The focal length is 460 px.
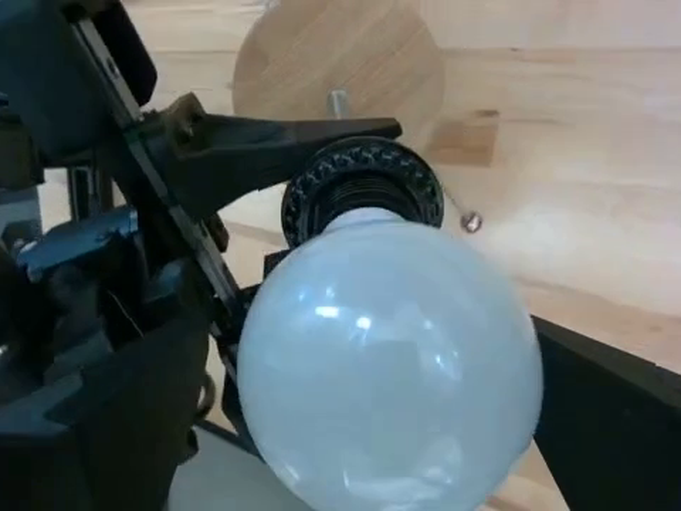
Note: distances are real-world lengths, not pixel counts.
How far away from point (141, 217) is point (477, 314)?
0.123 meters

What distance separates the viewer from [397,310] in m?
0.081

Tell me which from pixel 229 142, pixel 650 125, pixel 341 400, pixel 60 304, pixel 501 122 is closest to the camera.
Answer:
pixel 341 400

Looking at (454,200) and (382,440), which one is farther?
(454,200)

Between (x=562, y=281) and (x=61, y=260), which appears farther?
(x=562, y=281)

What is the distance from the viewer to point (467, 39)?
1.241ft

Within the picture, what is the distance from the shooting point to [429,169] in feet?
0.493

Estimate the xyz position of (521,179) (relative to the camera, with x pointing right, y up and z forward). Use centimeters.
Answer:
(14.7, 6.2, 38.3)

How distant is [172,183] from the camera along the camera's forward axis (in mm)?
152

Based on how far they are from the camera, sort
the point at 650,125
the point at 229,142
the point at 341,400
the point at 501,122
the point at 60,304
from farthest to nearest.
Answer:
1. the point at 501,122
2. the point at 650,125
3. the point at 229,142
4. the point at 60,304
5. the point at 341,400

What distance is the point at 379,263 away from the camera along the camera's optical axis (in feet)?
0.277

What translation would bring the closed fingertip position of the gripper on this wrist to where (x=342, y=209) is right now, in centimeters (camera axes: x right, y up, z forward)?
(-0.6, 3.2, 3.2)

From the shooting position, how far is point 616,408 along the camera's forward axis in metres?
0.073

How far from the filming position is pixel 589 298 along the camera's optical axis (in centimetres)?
37.8

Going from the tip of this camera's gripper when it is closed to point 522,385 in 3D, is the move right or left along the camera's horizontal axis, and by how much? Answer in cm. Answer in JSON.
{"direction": "right", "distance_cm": 2.7}

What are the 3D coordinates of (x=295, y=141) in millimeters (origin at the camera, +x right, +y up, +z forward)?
(-15, 39, 156)

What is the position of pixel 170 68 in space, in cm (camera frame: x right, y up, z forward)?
(-20.6, 22.7, 55.3)

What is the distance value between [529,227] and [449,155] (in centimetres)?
9.1

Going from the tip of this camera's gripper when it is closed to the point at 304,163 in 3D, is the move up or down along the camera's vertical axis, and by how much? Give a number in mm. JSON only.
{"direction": "up", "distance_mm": 50}

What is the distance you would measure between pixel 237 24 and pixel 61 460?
0.516 m

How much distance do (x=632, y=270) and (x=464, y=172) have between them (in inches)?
5.87

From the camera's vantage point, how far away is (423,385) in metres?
0.081

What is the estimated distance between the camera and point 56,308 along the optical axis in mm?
135

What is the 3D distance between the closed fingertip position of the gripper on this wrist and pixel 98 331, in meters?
0.076

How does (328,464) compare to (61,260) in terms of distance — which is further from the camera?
(61,260)

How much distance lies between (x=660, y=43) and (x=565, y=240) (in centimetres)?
14.9

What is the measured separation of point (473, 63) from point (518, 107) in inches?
2.05
